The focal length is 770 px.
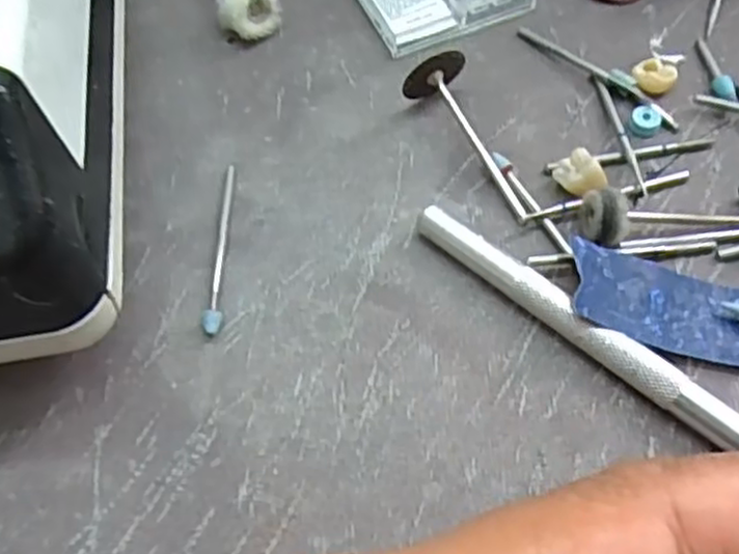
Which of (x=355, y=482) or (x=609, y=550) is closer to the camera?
(x=609, y=550)

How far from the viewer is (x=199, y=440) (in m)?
0.16

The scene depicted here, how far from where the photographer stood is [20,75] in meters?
0.12

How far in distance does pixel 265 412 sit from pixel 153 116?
8.9cm

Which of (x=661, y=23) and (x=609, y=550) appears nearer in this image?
(x=609, y=550)

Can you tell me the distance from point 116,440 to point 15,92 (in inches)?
2.92

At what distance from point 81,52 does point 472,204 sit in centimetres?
9.3

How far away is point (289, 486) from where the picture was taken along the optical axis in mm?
154

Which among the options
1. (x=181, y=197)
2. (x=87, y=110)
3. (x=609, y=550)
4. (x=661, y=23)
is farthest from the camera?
(x=661, y=23)

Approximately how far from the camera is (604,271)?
0.17 m

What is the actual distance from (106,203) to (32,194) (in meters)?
0.03

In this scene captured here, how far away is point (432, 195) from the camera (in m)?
0.19

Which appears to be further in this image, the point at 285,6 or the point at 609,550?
the point at 285,6

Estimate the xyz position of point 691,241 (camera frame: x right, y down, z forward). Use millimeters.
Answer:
(74, -8, 177)

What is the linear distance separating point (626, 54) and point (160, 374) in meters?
0.14

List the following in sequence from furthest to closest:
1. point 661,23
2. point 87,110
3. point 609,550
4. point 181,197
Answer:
1. point 661,23
2. point 181,197
3. point 87,110
4. point 609,550

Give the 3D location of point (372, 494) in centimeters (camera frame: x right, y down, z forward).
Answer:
(0.1, 4.3, 15.3)

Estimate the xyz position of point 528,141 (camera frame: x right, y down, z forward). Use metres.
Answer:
(0.040, -0.034, 0.194)

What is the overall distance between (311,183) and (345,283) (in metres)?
0.03

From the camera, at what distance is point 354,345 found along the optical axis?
169 mm

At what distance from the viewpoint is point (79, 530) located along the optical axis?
0.15 m

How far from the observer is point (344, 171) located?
19.3cm

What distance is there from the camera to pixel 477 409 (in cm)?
16.1
